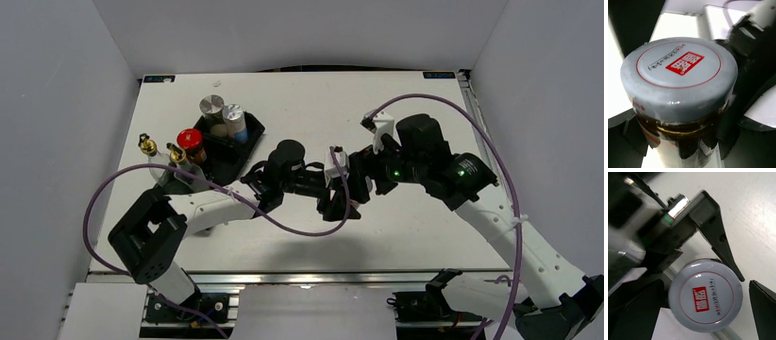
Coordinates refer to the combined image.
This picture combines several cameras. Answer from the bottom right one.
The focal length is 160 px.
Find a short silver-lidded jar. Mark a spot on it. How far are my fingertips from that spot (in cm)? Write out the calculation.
Where the fingertips would meet: at (706, 282), depth ≈ 14.9 cm
Short silver-lidded jar: at (704, 300), depth ≈ 13.4 cm
Ahead = object depth − fingertip depth = 13.4 − 14.9 = -1.5 cm
Right of the fingertips ≈ 0.0 cm
Down from the fingertips ≈ 1.3 cm
Distance = √(ahead² + right² + down²) = √((-1.5)² + 0.0² + 1.3²) = 2.0 cm
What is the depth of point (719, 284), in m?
0.13
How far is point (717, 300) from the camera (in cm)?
13.4
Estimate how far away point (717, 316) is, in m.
0.14
